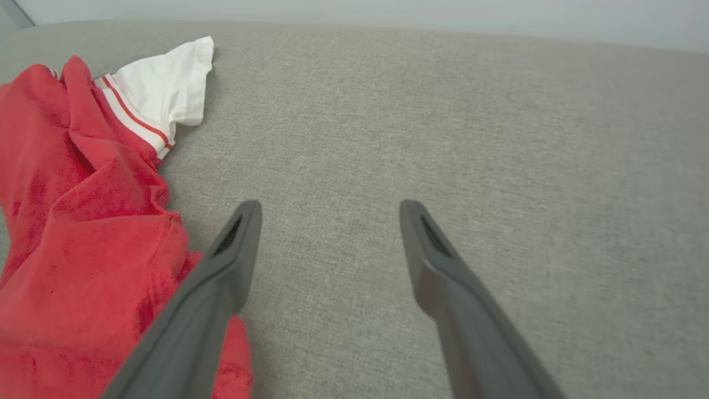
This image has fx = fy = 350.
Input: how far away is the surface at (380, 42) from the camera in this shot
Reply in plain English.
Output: Depth: 33.4 cm.
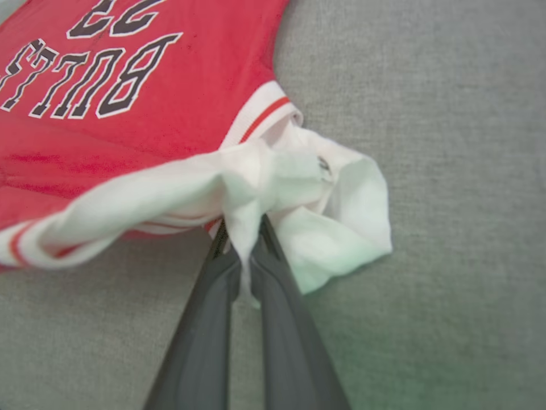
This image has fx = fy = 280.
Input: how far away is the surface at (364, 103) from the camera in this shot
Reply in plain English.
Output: Depth: 13.1 cm.
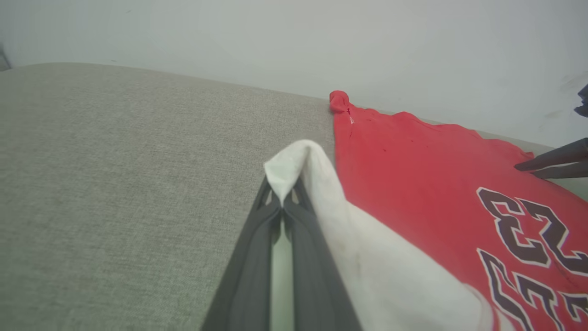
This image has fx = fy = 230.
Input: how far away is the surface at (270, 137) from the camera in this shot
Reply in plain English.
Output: Depth: 23.4 cm.
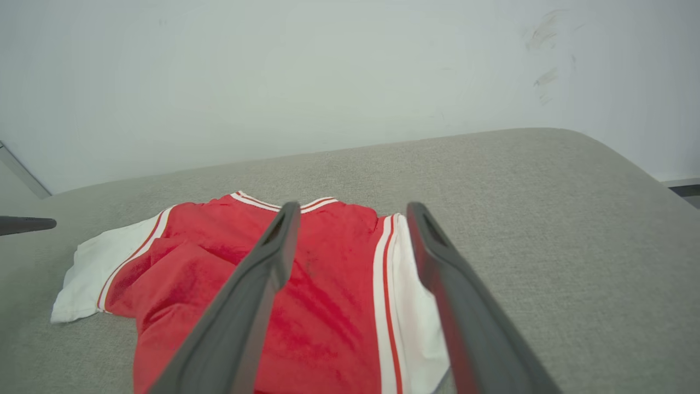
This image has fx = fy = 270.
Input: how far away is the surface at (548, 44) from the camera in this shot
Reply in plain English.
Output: Depth: 49.1 cm.
